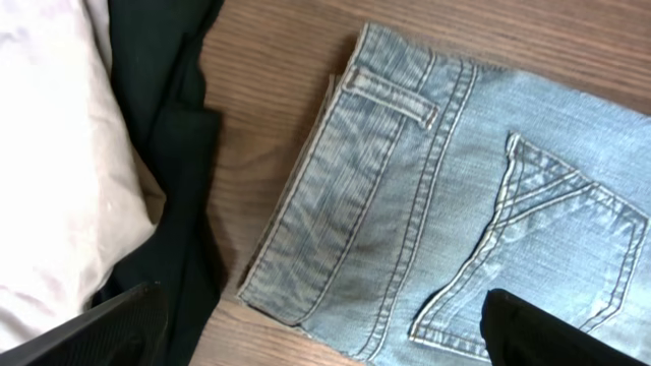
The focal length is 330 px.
How much space is there between your fingertips and the black garment seen at (159, 26)? Give it in inches. Digits only. 6.6
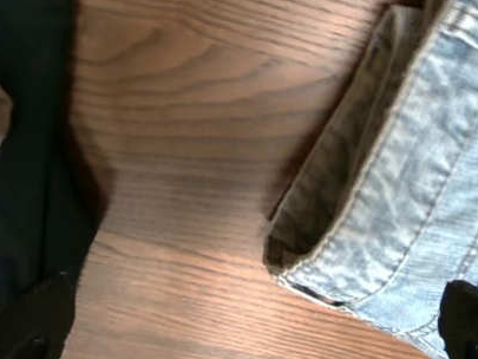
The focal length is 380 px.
How much space is there between your fingertips and the black garment seen at (15, 234)? Give it in inches. Digits only. 6.3
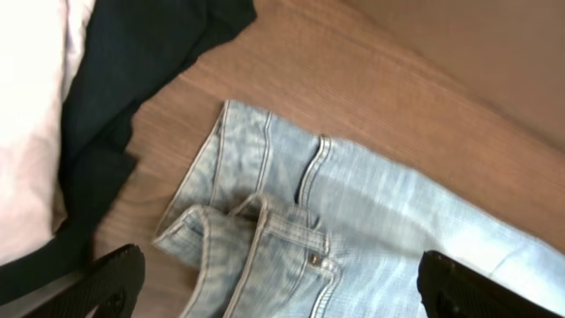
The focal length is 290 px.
How much space is there between your fingertips and the black garment seen at (150, 35)? Give it in inches. Digits only. 8.2
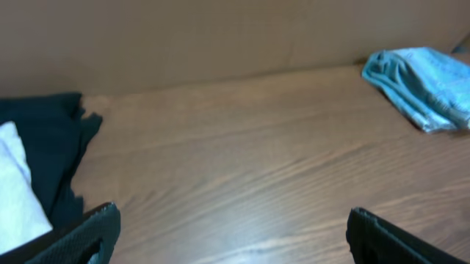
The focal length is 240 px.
How much space is there between your fingertips and the black garment seen at (56, 134)? Give it in inches. Digits only. 16.8
